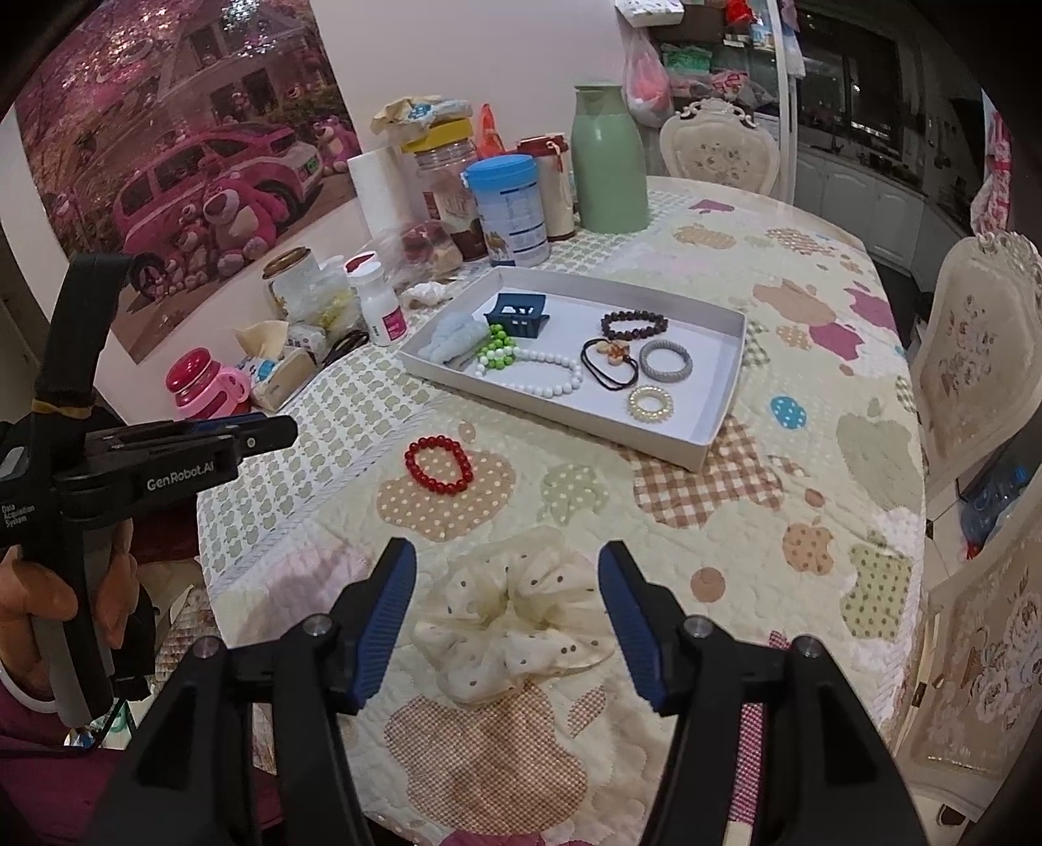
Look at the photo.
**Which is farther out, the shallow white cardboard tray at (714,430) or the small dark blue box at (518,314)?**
The small dark blue box, I'd say.

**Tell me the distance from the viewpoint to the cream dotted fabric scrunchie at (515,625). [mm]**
Depth: 228 mm.

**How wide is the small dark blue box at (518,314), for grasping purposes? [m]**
It measures about 0.071 m.

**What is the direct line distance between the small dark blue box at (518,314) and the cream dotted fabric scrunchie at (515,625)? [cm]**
It comes to 33.0 cm.

